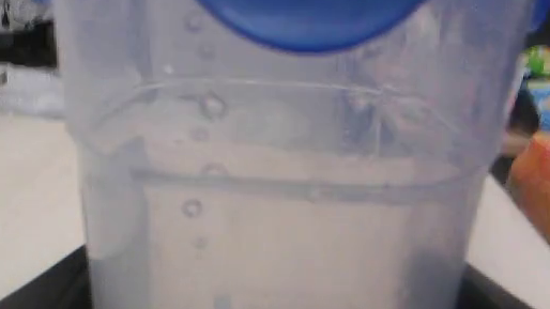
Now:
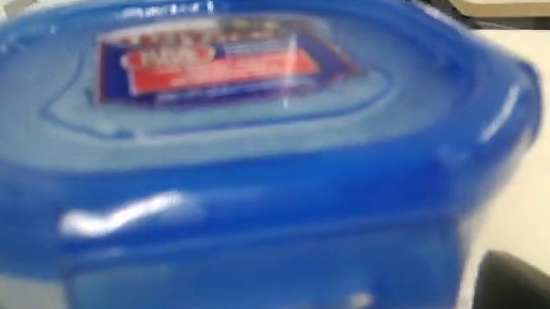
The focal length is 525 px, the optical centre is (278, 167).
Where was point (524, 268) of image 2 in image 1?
on the gripper
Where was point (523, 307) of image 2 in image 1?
on the gripper
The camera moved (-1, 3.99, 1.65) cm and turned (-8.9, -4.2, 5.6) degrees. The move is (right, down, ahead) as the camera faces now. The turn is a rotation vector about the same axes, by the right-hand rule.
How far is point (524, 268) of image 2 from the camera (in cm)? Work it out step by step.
Same point in image 1: it moves with the camera, so can't triangulate
Depth by eye ~ 10.7 cm
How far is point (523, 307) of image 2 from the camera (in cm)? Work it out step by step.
Same point in image 1: it moves with the camera, so can't triangulate
Depth by eye ~ 9.8 cm
